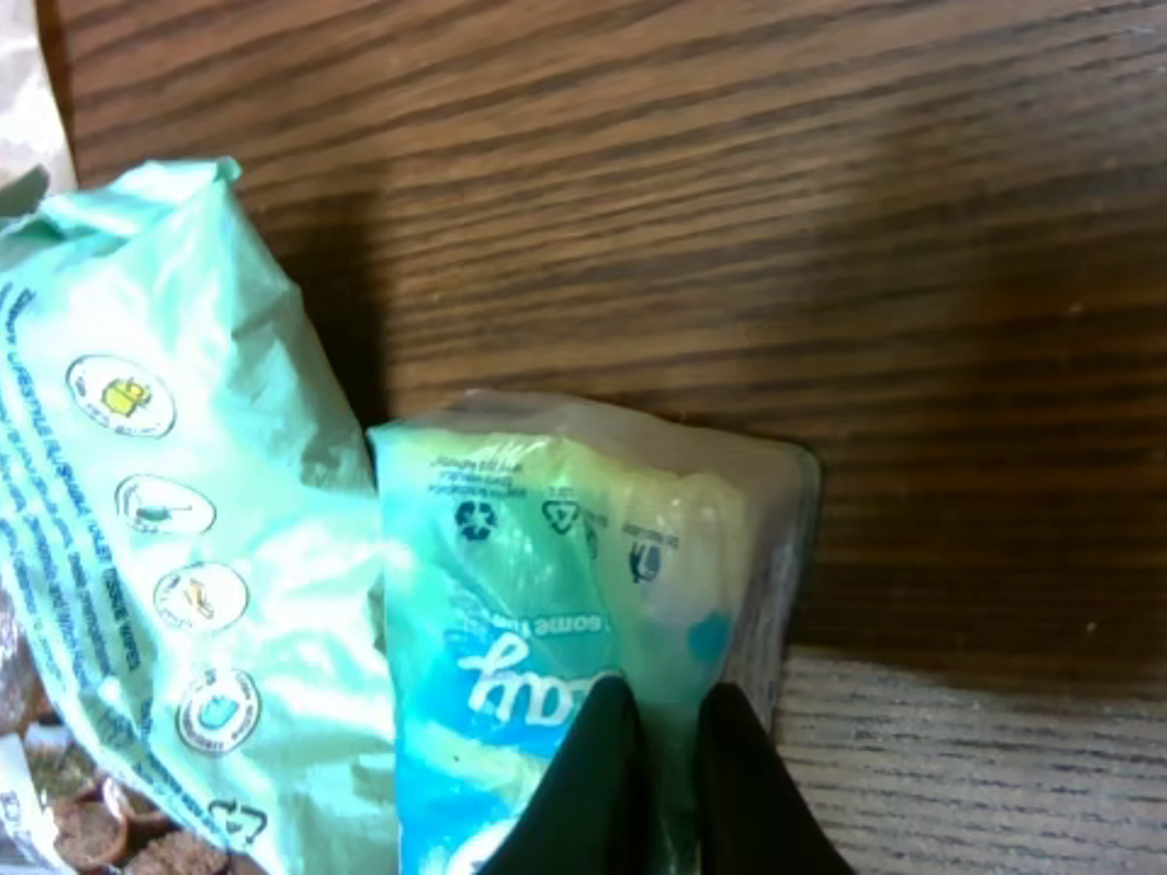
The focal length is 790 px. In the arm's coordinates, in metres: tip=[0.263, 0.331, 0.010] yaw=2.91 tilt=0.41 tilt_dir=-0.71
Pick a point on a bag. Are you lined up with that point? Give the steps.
Bag: pixel (596, 526)
Spot straight below the gripper: (689, 723)
Error right in the picture: about -0.008 m
Error up in the picture: about 0.026 m
Picture right, in the arm's axes = (cos(yaw), sin(yaw)) = (cos(2.91), sin(2.91)) = (-0.973, 0.230)
Picture up, in the arm's axes = (-sin(yaw), cos(yaw)) = (-0.230, -0.973)
Move = error right * picture right + error up * picture up = -0.008 * (-0.973, 0.230) + 0.026 * (-0.230, -0.973) = (0.002, -0.027) m
Target = tip + move = (0.263, 0.331) + (0.002, -0.027) = (0.265, 0.304) m
Distance to move = sqrt(0.002^2 + (-0.027)^2) = 0.027 m
Lined up (within 0.02 m)? 0.027 >= 0.02, so no
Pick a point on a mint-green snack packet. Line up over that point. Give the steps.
Mint-green snack packet: pixel (159, 438)
Spot straight below the gripper: (689, 723)
Error right in the picture: about -0.070 m
Error up in the picture: about 0.031 m
Picture right, in the arm's axes = (cos(yaw), sin(yaw)) = (cos(2.91), sin(2.91)) = (-0.973, 0.230)
Picture up, in the arm's axes = (-sin(yaw), cos(yaw)) = (-0.230, -0.973)
Move = error right * picture right + error up * picture up = -0.070 * (-0.973, 0.230) + 0.031 * (-0.230, -0.973) = (0.061, -0.046) m
Target = tip + move = (0.263, 0.331) + (0.061, -0.046) = (0.324, 0.285) m
Distance to move = sqrt(0.061^2 + (-0.046)^2) = 0.076 m
Lined up before moving (within 0.02 m)? 0.076 >= 0.02, so no
